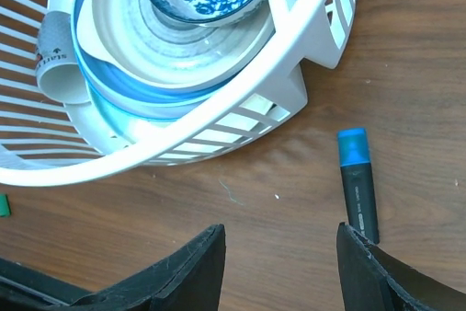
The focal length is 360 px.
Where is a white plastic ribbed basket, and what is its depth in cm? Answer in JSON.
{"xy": [39, 142], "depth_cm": 34.6}
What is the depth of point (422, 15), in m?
0.321
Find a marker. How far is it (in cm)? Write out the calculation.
Position in the image: (354, 153)
Endpoints: (344, 189), (373, 185)
Size in the image = √((373 - 344)² + (189 - 185)²) = 29 px
Real size ≈ 2.6 cm
Depth = focal length · real size / size in the image = 360 · 2.6 / 29 = 32.3 cm
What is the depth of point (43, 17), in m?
0.403
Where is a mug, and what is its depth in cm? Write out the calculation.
Position in the image: (60, 79)
Endpoints: (45, 14), (65, 102)
Size in the image = √((65 - 45)² + (102 - 14)²) = 90 px
Real size ≈ 9.7 cm
Depth = focal length · real size / size in the image = 360 · 9.7 / 90 = 38.8 cm
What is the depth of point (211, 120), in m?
0.209
